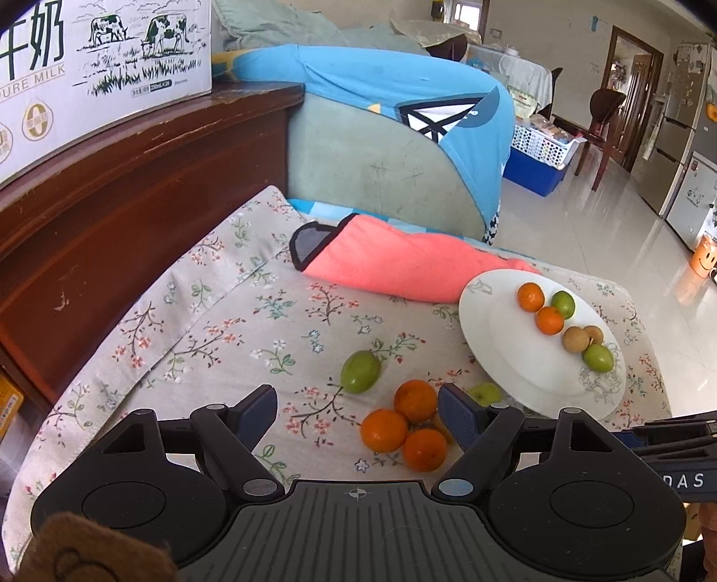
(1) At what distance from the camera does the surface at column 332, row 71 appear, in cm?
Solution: Looks like 37.5 cm.
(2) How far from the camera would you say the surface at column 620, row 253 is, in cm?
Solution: It's about 125.5 cm away.
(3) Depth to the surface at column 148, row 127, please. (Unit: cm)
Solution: 20.1 cm.
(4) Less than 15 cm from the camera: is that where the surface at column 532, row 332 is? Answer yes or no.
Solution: no
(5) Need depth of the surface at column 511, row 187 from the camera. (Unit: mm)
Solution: Its depth is about 1564 mm.
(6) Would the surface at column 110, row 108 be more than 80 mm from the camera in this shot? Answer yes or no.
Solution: yes
